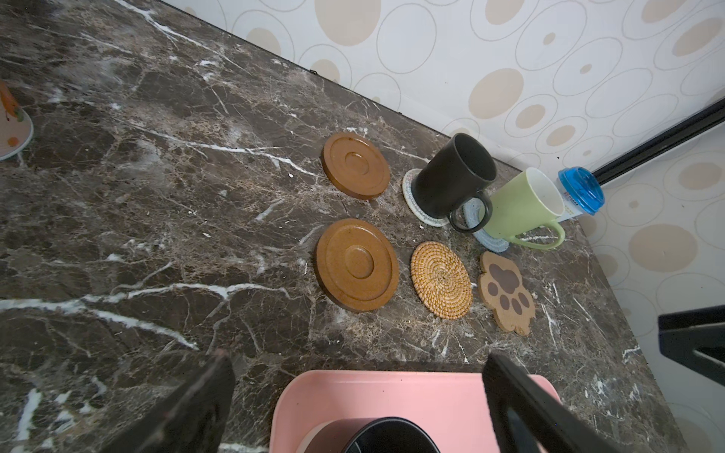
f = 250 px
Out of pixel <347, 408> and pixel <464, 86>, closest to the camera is pixel <347, 408>.
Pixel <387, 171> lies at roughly 40.1 centimeters from the camera.
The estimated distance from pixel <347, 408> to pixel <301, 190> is 23.1 centimeters.
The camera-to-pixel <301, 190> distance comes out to 32.7 centimeters.
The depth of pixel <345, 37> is 44.1 centimeters.
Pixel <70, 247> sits 20.5 centimeters from the camera.
